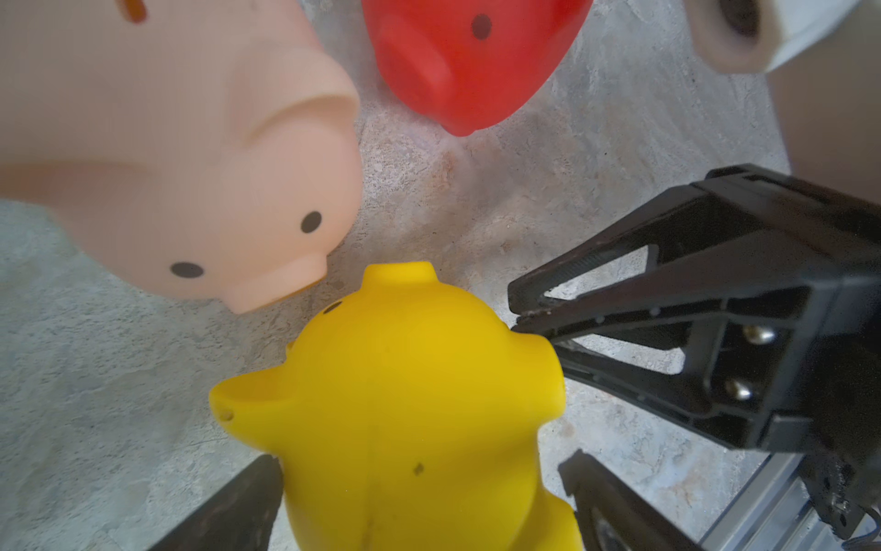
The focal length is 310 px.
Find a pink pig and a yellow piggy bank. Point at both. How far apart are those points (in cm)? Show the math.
Pink pig: pixel (179, 111), depth ≈ 7.2 cm
Yellow piggy bank: pixel (402, 408), depth ≈ 7.8 cm
Offset in the image plane ≈ 8.5 cm
Depth offset = 7.8 - 7.2 = 0.6 cm
Straight-line distance = √(offset in the image plane² + depth offset²) = √(8.5² + 0.6²) = 8.5 cm
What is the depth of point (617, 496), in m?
0.07
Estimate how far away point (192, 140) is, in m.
0.07
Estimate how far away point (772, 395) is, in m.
0.10
